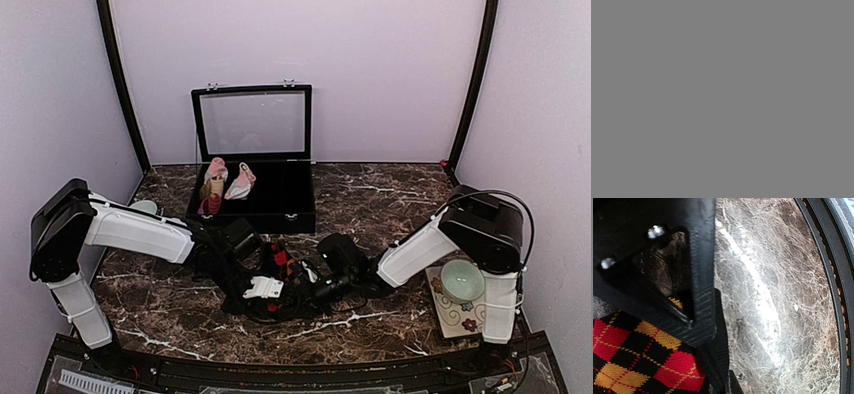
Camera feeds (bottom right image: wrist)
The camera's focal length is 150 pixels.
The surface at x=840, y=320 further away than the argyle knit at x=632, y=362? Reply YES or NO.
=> YES.
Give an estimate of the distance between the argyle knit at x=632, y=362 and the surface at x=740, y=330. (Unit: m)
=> 0.085 meters.
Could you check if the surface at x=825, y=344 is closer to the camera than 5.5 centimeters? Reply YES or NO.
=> NO.
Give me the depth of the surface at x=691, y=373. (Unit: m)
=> 0.095 meters.
